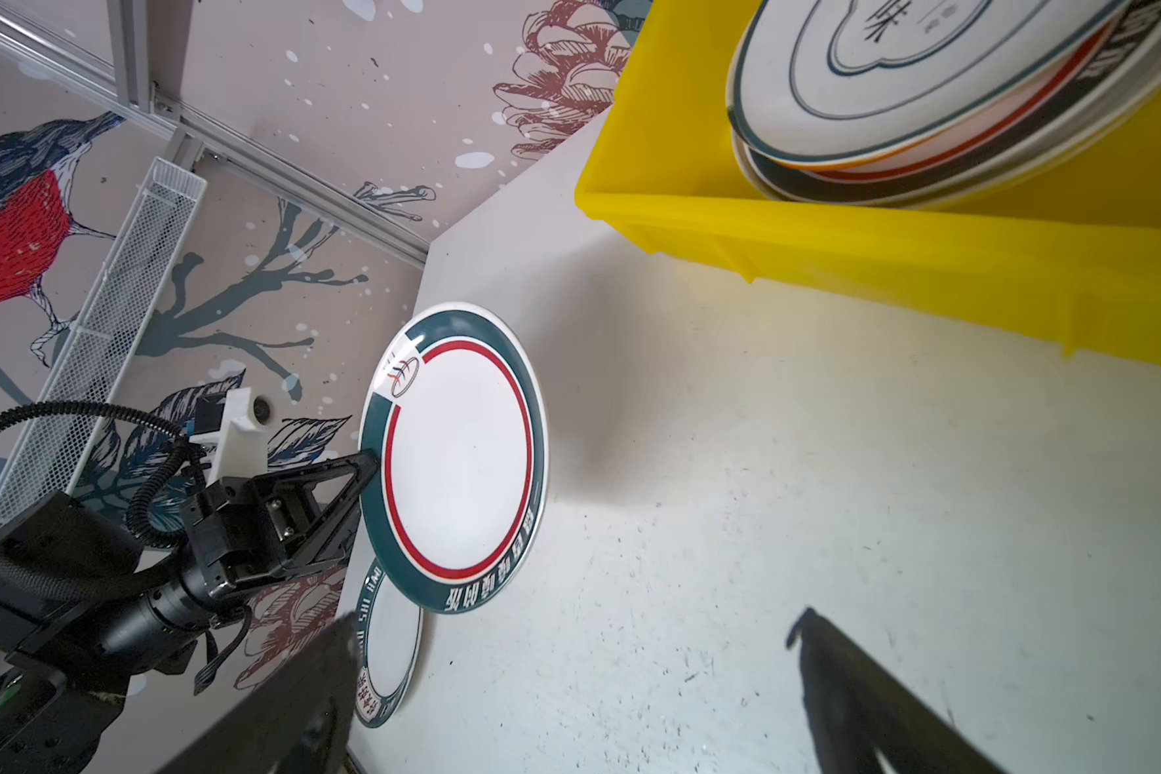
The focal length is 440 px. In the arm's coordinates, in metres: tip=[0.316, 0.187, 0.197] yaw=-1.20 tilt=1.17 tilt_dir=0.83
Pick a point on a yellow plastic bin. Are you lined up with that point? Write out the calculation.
Yellow plastic bin: at (1074, 257)
Spot straight below the gripper: (859, 638)
Offset right in the picture ≈ 0.107 m
Offset up in the picture ≈ 0.083 m
Picture right, in the arm's axes = (cos(yaw), sin(yaw)) = (cos(-1.20), sin(-1.20)) = (0.362, -0.932)
Picture up, in the arm's axes = (-sin(yaw), cos(yaw)) = (0.932, 0.362)
Move = offset right * picture right + offset up * picture up = 0.107 * (0.362, -0.932) + 0.083 * (0.932, 0.362) = (0.116, -0.070) m
Goal = tip + move = (0.316, 0.187) + (0.116, -0.070) = (0.432, 0.117) m
Distance to move = sqrt(0.116^2 + (-0.070)^2) = 0.135 m
Lined up (within 0.02 m)? 0.135 >= 0.02, so no
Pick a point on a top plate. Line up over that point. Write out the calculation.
Top plate: at (453, 427)
Spot straight below the gripper: (859, 638)
Offset right in the picture ≈ -0.170 m
Offset up in the picture ≈ 0.117 m
Picture right, in the arm's axes = (cos(yaw), sin(yaw)) = (cos(-1.20), sin(-1.20)) = (0.362, -0.932)
Picture up, in the arm's axes = (-sin(yaw), cos(yaw)) = (0.932, 0.362)
Move = offset right * picture right + offset up * picture up = -0.170 * (0.362, -0.932) + 0.117 * (0.932, 0.362) = (0.048, 0.201) m
Goal = tip + move = (0.316, 0.187) + (0.048, 0.201) = (0.364, 0.388) m
Distance to move = sqrt(0.048^2 + 0.201^2) = 0.207 m
Already lined up (within 0.02 m)? 0.207 >= 0.02, so no
